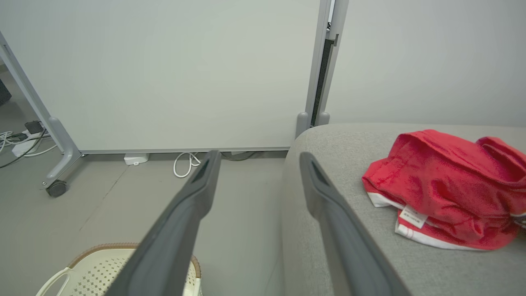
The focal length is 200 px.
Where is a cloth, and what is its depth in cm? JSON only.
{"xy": [448, 176], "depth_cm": 20.6}
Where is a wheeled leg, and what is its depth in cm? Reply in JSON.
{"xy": [54, 184], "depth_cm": 71.5}
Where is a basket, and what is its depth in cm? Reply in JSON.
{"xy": [92, 271], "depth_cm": 43.5}
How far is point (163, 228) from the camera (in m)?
0.065
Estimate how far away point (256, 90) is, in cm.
68.5
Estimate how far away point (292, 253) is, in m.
0.333
